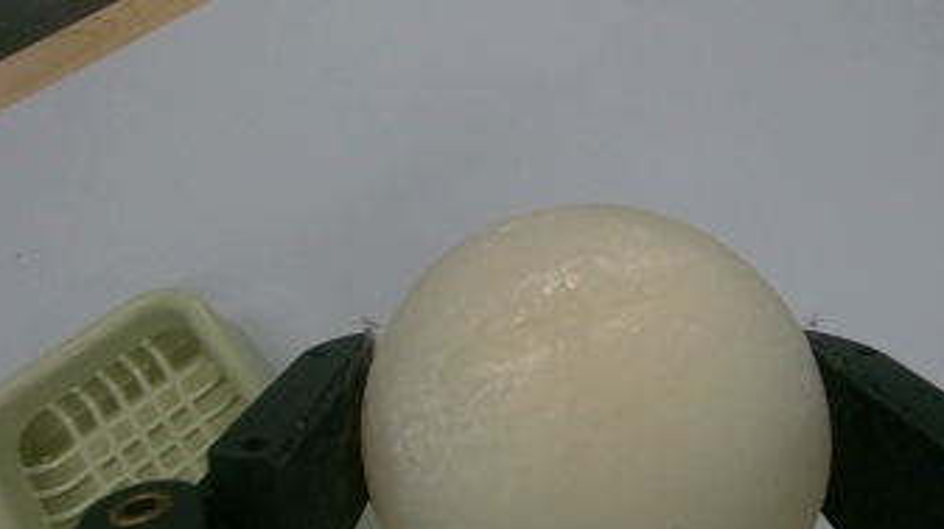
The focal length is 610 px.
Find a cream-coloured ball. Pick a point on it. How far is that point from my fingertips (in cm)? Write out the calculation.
Where the fingertips would meet: at (576, 370), depth ≈ 11.2 cm
Cream-coloured ball: at (598, 426), depth ≈ 7.2 cm
Forward = object depth - fingertip depth = 7.2 - 11.2 = -4.0 cm
Right of the fingertips ≈ -0.1 cm
Down from the fingertips ≈ 0.4 cm
Straight-line distance = √(forward² + right² + down²) = √((-4.0)² + (-0.1)² + 0.4²) = 4.0 cm
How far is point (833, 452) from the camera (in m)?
0.086
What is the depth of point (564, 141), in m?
0.263
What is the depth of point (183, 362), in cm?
21.0
